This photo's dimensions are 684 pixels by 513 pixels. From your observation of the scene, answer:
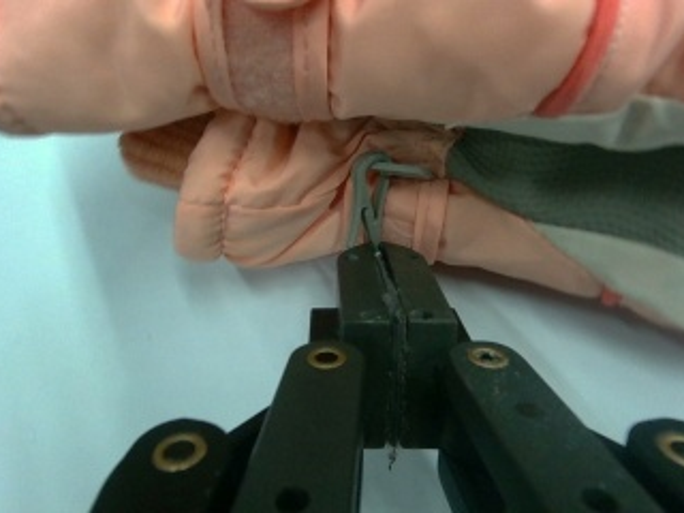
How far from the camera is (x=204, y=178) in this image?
12.0 cm

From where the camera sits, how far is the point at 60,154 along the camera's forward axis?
0.174 metres

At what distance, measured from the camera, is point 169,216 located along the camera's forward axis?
0.157m

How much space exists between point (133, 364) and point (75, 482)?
1.28 inches

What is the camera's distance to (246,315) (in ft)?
0.460

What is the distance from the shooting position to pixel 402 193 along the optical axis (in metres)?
0.120

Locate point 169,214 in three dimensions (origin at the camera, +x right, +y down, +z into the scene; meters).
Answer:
(-0.059, -0.014, 0.157)

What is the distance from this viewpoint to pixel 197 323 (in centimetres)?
13.8

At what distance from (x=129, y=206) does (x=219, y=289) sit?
48 mm

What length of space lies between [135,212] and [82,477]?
0.083m

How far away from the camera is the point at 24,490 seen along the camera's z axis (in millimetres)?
121

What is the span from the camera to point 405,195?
0.393ft

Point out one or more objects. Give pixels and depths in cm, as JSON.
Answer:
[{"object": "pink gloves", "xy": [313, 201], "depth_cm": 12.2}]

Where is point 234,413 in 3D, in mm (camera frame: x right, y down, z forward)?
(-30, 43, 126)

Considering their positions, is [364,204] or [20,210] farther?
[20,210]
